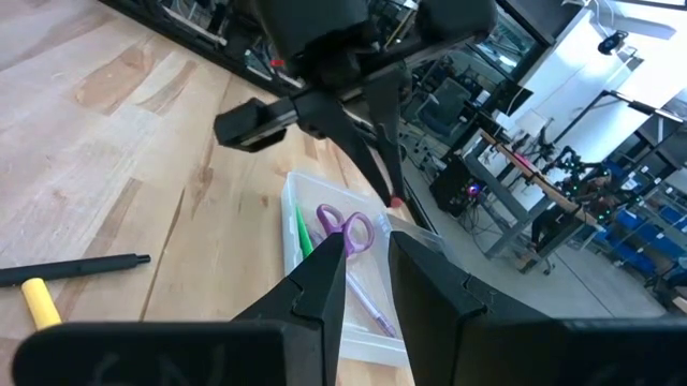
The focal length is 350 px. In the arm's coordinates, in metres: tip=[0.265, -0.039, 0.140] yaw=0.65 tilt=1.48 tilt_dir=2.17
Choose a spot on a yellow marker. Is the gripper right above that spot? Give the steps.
Yellow marker: pixel (37, 295)
Going straight down, the gripper lands: below the image
Error right in the image: about -0.115 m
Error up in the image: about 0.050 m
Image right, in the arm's axes = (cos(yaw), sin(yaw)) = (cos(0.65), sin(0.65)) = (0.796, 0.605)
Image up, in the arm's axes = (-sin(yaw), cos(yaw)) = (-0.605, 0.796)
Move = error right * image right + error up * image up = -0.115 * (0.796, 0.605) + 0.050 * (-0.605, 0.796) = (-0.122, -0.030) m
Goal = tip + move = (0.265, -0.039) + (-0.122, -0.030) = (0.143, -0.069) m
Length of the move = sqrt((-0.122)^2 + (-0.030)^2) = 0.126 m
Lined up (within 0.02 m)? 0.126 >= 0.02, so no
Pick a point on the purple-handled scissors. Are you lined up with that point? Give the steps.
Purple-handled scissors: pixel (356, 248)
Going straight down, the gripper lands: below the image
Error right in the image: about 0.087 m
Error up in the image: about 0.227 m
Image right, in the arm's axes = (cos(yaw), sin(yaw)) = (cos(0.65), sin(0.65)) = (0.796, 0.605)
Image up, in the arm's axes = (-sin(yaw), cos(yaw)) = (-0.605, 0.796)
Move = error right * image right + error up * image up = 0.087 * (0.796, 0.605) + 0.227 * (-0.605, 0.796) = (-0.068, 0.233) m
Goal = tip + move = (0.265, -0.039) + (-0.068, 0.233) = (0.197, 0.194) m
Length of the move = sqrt((-0.068)^2 + 0.233^2) = 0.243 m
Lined up (within 0.02 m)? 0.243 >= 0.02, so no
